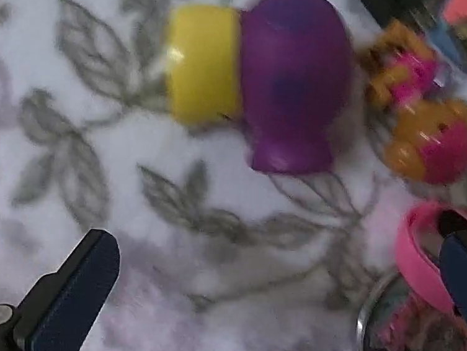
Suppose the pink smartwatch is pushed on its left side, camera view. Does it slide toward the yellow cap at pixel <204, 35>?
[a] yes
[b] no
b

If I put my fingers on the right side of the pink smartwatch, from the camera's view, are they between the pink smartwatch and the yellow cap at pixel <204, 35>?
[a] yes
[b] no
b

